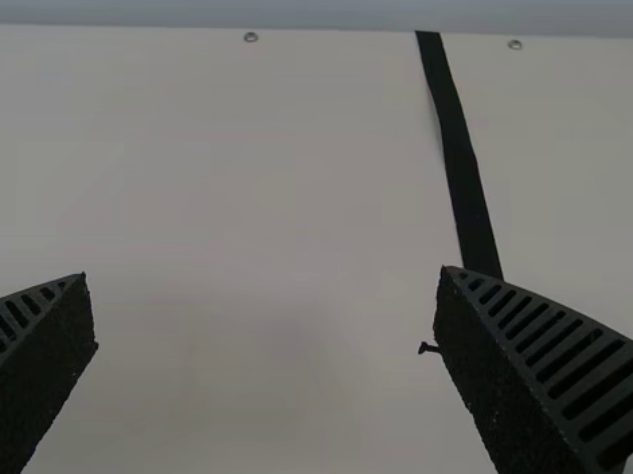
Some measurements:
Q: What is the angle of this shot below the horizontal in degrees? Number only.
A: 48
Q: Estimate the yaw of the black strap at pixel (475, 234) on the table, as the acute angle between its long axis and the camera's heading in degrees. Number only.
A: 1
